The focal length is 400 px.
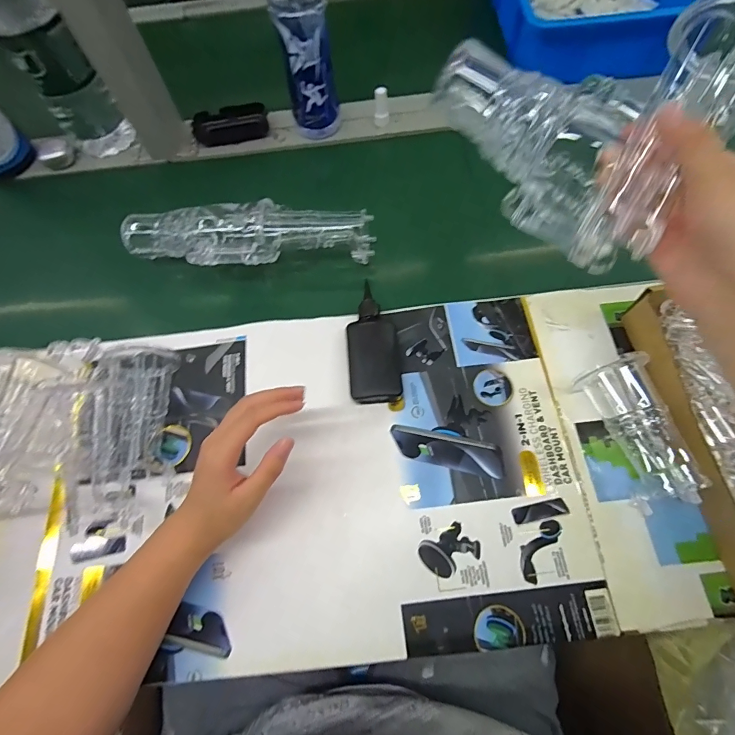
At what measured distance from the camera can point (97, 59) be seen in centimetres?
47.4

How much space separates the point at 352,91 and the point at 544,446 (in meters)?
0.797

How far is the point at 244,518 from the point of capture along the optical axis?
1.048ft

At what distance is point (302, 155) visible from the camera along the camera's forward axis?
769mm

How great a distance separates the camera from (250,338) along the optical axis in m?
0.456

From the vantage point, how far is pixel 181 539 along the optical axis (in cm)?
31.4

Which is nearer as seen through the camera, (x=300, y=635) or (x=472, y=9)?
(x=300, y=635)

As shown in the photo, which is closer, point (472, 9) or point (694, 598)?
point (694, 598)

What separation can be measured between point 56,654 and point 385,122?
0.694 metres

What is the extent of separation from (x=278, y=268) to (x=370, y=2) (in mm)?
584

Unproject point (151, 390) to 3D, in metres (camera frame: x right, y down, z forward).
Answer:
(-0.218, 0.023, 0.403)

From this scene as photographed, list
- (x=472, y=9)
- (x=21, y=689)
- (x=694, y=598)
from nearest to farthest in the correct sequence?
(x=21, y=689)
(x=694, y=598)
(x=472, y=9)

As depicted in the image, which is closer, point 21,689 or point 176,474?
point 21,689

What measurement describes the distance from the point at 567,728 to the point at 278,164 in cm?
94.5

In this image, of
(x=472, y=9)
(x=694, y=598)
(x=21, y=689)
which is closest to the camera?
(x=21, y=689)

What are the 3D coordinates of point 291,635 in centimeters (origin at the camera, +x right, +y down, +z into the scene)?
(-6.7, 23.6, 35.3)

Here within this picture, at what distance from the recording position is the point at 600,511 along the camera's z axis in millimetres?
373

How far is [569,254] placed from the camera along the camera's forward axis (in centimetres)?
31.4

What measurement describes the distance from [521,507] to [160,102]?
684 millimetres

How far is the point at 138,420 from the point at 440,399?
0.304 m

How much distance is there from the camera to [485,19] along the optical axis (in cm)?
77.7

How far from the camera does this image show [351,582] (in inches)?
14.55

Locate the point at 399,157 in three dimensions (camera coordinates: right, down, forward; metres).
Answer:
(0.067, -0.437, 0.834)
